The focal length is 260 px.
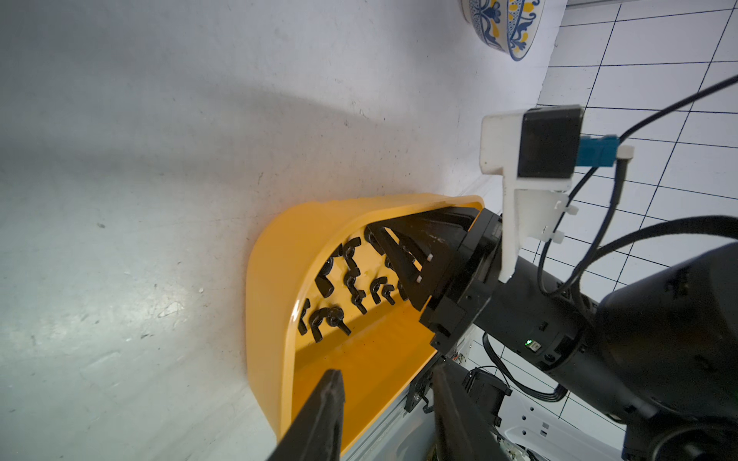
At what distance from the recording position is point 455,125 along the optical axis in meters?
0.31

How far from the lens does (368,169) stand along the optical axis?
0.21 metres

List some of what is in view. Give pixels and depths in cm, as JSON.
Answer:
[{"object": "blue connector", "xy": [599, 151], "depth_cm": 12.2}, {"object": "wing nuts", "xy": [329, 317], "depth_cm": 21.6}, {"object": "white bracket", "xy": [504, 167], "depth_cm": 13.6}]

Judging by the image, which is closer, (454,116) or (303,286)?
(303,286)

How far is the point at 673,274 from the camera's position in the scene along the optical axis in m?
0.13

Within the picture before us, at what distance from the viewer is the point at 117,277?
11.0cm

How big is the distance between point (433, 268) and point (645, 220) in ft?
1.99

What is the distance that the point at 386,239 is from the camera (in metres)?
0.20

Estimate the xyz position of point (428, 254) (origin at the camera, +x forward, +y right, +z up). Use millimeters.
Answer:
(191, 38, -17)

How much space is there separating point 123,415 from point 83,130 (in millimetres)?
126

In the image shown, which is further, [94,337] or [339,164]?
[339,164]

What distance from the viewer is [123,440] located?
0.13 metres

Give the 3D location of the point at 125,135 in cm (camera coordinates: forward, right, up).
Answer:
(9.9, -9.6, 3.4)

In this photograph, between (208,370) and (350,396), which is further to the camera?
(350,396)

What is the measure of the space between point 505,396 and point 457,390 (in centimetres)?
53.2

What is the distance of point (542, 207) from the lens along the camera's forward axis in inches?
5.59

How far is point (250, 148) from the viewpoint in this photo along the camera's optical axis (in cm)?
13.6

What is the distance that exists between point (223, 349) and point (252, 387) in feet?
0.10
